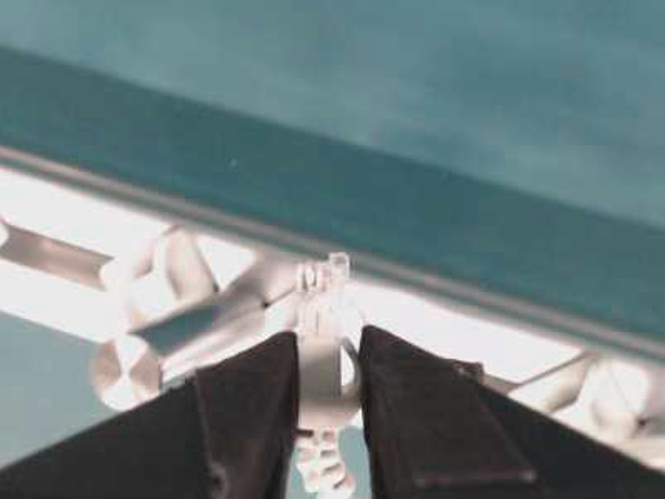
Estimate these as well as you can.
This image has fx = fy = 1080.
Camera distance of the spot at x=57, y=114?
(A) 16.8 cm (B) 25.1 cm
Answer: (B)
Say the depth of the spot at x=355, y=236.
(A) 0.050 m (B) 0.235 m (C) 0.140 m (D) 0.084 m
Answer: (B)
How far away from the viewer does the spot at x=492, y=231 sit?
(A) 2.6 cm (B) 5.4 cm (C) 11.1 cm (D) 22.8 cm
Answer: (D)
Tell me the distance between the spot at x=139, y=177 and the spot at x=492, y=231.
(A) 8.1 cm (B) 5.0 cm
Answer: (A)
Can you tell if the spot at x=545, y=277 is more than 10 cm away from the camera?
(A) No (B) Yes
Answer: (B)
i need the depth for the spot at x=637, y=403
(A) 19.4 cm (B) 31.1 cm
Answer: (A)
